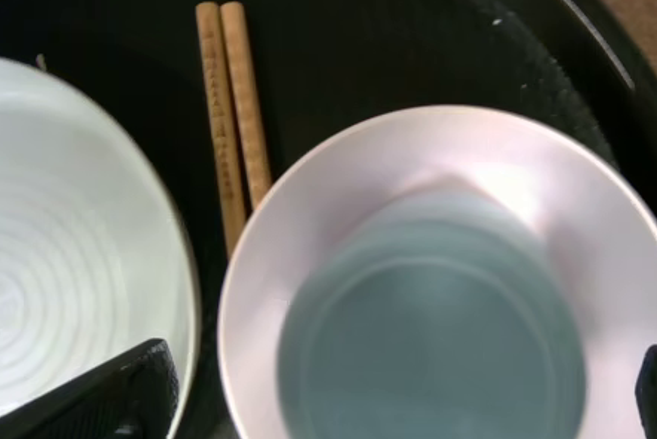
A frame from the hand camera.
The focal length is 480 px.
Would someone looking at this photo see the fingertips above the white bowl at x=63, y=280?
no
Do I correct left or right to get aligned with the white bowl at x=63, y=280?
left
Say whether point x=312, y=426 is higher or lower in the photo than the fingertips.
lower
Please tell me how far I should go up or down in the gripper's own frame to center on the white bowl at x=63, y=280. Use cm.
down by 3.9 centimetres
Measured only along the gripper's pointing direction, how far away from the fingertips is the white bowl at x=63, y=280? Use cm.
about 8.3 centimetres
